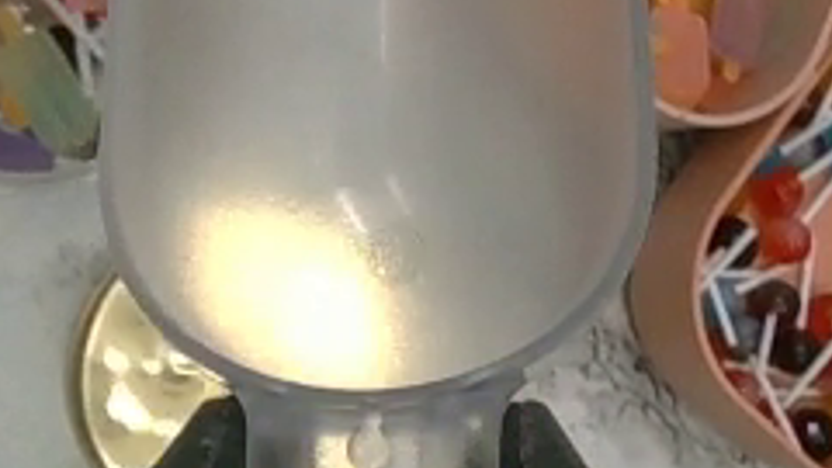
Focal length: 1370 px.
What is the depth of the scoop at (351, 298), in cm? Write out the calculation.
Real size ≈ 4.5 cm
Endpoints: (140, 298), (601, 298)
Size in pixels = 601 − 140 = 461 px
Depth = focal length × real size / size in pixels = 1370 × 4.5 / 461 = 13.4 cm
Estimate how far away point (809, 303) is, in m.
0.397
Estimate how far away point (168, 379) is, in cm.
33.1
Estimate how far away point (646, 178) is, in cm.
14.0
